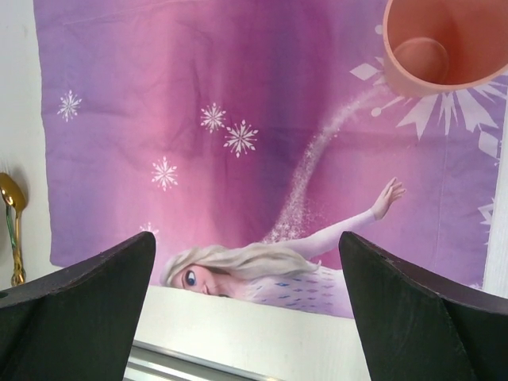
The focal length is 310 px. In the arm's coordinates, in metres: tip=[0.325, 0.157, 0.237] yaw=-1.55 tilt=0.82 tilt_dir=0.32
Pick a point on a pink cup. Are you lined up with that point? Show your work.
Pink cup: at (436, 48)
Where the gripper would land if lowered vertically: (305, 194)
Gap right in the image ≈ 0.125 m
Gap up in the image ≈ 0.148 m
Image right, in the arm's axes = (cos(yaw), sin(yaw)) = (cos(-1.55), sin(-1.55)) = (0.021, -1.000)
Image up, in the arm's axes = (-sin(yaw), cos(yaw)) = (1.000, 0.021)
Move = gap right × image right + gap up × image up = 0.125 × (0.021, -1.000) + 0.148 × (1.000, 0.021) = (0.151, -0.122) m
New position = tip + move = (0.325, 0.157) + (0.151, -0.122) = (0.476, 0.035) m
Length of the move = √(0.151² + (-0.122)²) = 0.194 m
Lined up (within 0.02 m)? 0.194 ≥ 0.02, so no
